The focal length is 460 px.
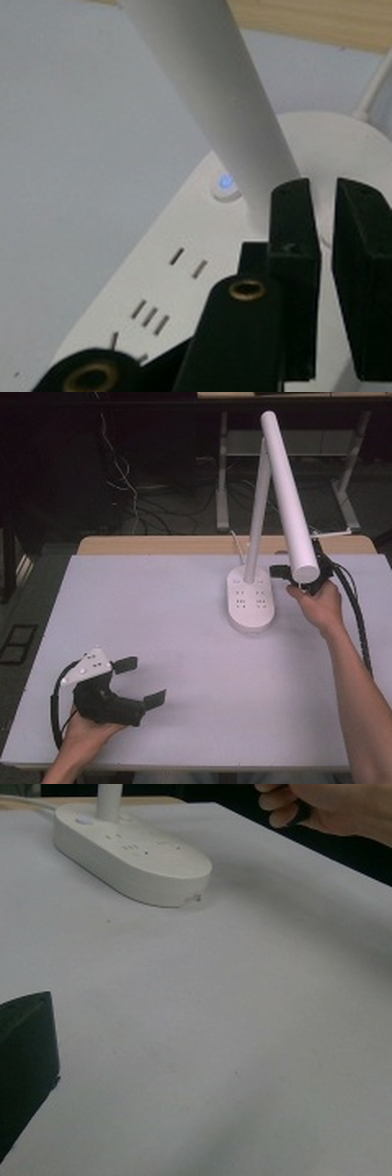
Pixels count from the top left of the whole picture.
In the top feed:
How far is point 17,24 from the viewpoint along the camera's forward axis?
42.8 cm

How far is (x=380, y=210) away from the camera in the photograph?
0.269 ft

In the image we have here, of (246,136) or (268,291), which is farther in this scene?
(246,136)

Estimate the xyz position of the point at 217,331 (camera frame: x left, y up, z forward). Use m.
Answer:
(-0.003, -0.017, 0.060)

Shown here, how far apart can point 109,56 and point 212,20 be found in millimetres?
253

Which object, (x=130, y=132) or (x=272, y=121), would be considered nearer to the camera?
(x=272, y=121)

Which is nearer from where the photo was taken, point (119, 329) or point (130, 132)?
point (119, 329)

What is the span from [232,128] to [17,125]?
0.821 feet

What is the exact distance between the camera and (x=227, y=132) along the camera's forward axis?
0.129 m

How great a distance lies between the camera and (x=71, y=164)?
29.3 centimetres

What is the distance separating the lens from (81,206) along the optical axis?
269 mm

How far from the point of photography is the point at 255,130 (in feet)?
0.428

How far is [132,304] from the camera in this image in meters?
0.182

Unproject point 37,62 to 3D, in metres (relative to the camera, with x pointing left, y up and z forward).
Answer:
(0.120, 0.104, 0.378)

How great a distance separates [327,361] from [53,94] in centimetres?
27.6

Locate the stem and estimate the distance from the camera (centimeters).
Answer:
[191,56], 10.8 centimeters

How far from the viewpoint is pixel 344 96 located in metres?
0.230

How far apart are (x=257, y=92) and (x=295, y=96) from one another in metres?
0.129
